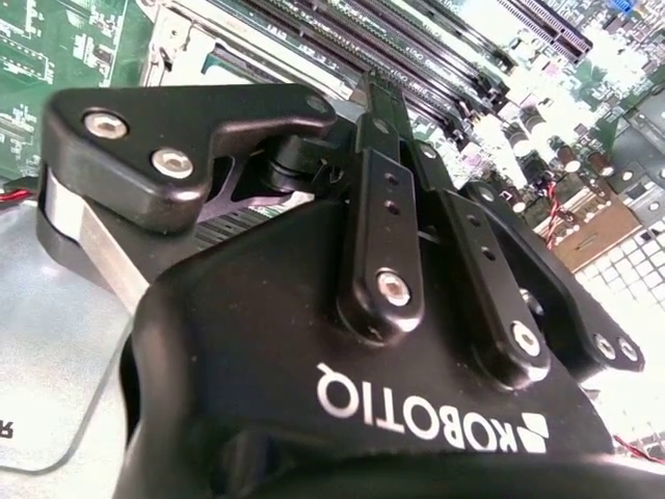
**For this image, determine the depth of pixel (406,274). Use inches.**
around 2.7 inches

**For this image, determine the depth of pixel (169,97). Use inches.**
around 3.3 inches

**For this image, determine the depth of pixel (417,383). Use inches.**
around 2.4 inches

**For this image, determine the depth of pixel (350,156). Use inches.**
around 4.0 inches

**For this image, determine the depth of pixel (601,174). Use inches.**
around 7.3 inches

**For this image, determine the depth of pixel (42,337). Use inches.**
around 6.8 inches

